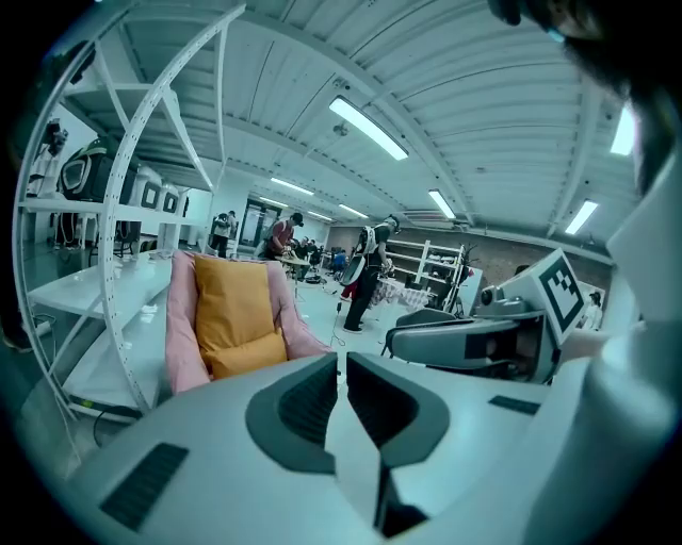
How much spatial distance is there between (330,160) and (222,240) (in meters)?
3.694

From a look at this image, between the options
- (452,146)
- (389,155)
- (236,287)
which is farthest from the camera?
(389,155)

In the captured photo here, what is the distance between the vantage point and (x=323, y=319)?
2380mm

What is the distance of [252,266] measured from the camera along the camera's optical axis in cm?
79.7

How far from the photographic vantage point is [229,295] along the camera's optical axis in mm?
630

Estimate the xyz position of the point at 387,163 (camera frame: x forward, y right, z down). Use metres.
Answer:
(2.627, 0.873, -2.100)

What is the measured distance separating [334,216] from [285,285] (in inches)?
185.08

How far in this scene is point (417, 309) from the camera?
6.805ft

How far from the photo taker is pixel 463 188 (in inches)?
97.79

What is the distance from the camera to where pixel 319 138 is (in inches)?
91.68

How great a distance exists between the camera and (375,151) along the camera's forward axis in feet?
7.786

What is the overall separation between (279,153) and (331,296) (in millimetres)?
3477

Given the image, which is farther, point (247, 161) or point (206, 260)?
point (247, 161)

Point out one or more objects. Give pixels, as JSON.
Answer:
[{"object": "chair", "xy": [181, 331]}]

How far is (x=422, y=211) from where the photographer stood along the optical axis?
398.8 cm

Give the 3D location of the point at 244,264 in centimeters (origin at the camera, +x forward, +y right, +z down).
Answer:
(76.7, -50.3, -5.2)

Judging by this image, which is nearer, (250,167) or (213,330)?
(213,330)

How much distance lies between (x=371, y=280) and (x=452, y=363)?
1.956m
